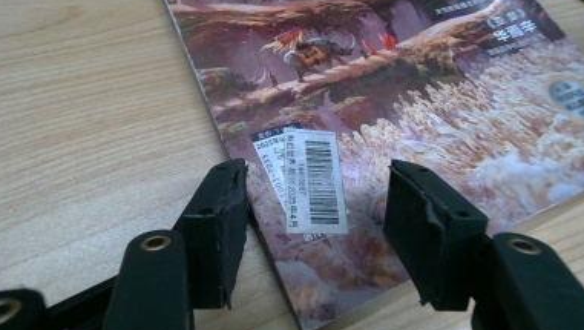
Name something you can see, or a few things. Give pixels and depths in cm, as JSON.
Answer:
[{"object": "bare table", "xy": [75, 99], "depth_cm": 11.9}, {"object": "barcode sticker", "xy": [313, 177], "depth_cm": 10.2}, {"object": "magazine", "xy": [422, 99], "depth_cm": 13.7}]

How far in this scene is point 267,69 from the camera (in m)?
0.13

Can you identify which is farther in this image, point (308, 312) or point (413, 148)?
point (413, 148)

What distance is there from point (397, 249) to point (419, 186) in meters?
0.02

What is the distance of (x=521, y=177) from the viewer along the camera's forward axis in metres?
0.13

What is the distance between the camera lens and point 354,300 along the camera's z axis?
0.10 meters

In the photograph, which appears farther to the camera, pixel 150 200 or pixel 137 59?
pixel 137 59

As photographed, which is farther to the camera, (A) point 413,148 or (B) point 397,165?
(A) point 413,148

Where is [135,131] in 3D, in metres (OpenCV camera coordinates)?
(-0.056, -0.012, 0.117)

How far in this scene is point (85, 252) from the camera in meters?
0.09

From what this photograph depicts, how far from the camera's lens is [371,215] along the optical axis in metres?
0.10

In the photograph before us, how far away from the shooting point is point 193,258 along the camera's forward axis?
68 millimetres

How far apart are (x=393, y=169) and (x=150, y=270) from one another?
0.07 metres

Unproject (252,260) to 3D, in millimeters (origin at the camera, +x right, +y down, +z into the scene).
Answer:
(-12, 29, 102)

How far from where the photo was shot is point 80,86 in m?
0.12

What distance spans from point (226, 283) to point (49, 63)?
115 millimetres

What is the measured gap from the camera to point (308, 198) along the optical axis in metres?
0.10

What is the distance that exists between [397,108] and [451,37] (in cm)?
6.8
